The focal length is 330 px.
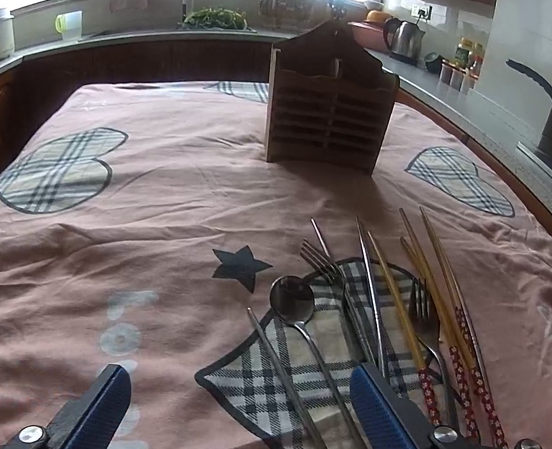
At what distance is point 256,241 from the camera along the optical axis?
0.922 feet

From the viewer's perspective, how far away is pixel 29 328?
0.179 m

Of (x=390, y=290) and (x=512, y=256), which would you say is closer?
(x=390, y=290)

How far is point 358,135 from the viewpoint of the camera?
397mm

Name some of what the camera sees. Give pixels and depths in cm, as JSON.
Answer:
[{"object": "kettle", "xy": [405, 37], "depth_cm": 138.1}, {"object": "pink tablecloth", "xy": [65, 259], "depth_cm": 23.4}, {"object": "steel spoon", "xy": [293, 297], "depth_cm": 23.8}, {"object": "wooden slatted utensil holder", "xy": [327, 107], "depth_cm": 37.4}]

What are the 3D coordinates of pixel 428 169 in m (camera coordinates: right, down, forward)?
(0.241, -0.094, 0.484)

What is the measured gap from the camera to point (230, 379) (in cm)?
18.2

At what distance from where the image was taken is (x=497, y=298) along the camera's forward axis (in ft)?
0.908

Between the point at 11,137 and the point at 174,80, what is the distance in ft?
2.541

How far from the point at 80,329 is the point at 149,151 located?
258mm

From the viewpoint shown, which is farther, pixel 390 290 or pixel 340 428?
pixel 390 290

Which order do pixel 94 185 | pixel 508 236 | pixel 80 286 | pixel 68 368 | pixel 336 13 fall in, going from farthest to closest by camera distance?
1. pixel 336 13
2. pixel 508 236
3. pixel 94 185
4. pixel 80 286
5. pixel 68 368

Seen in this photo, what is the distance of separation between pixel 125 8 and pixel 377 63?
1782 millimetres

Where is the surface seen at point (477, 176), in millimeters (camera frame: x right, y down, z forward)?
(349, -95, 500)

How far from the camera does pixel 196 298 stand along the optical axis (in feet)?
0.737

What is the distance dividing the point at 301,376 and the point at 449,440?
0.140 metres

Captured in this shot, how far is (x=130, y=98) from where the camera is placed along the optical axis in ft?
1.858

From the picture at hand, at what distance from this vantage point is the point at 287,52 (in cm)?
37.8
